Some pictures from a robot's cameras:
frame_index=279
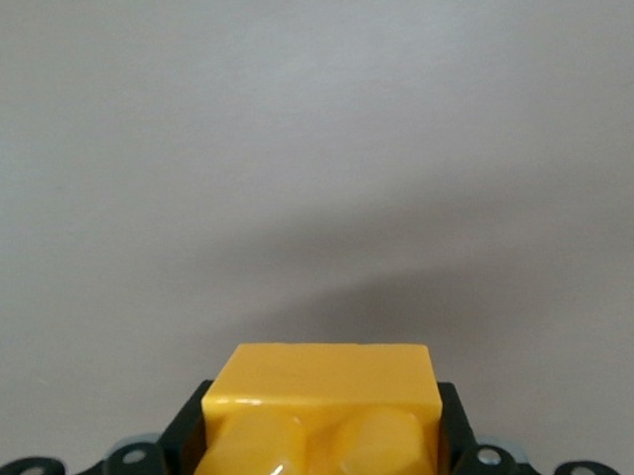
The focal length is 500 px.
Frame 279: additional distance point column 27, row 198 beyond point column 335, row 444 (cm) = 23.4
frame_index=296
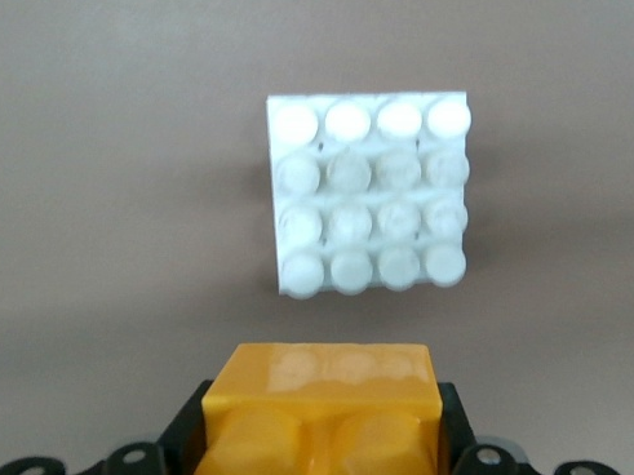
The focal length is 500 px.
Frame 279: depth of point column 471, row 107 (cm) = 31.9
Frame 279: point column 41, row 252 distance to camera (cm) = 36.6
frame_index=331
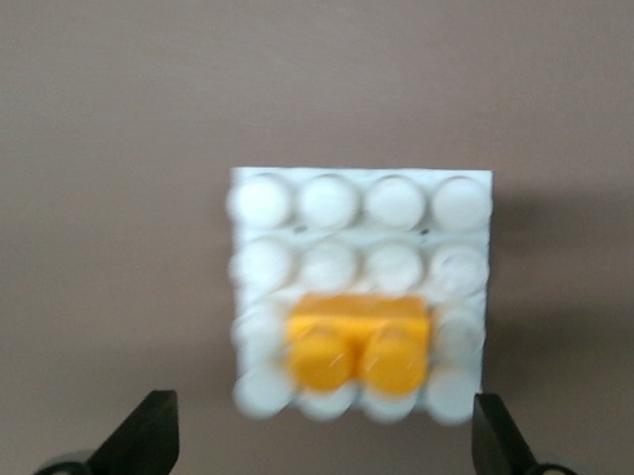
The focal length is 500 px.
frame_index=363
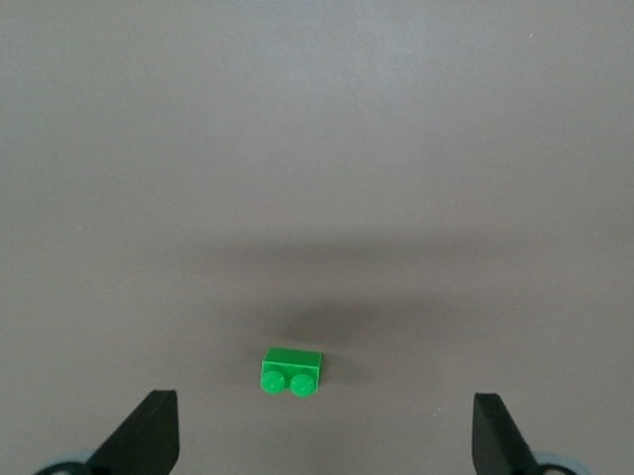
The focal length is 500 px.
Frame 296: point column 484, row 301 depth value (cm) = 36.5
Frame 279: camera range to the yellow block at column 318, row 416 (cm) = 12.8
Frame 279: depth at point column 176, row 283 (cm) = 36.2
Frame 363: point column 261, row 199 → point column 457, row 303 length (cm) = 25.1
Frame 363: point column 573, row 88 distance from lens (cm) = 50.5
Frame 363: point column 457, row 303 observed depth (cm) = 56.4
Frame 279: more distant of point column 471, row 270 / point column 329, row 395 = point column 471, row 270
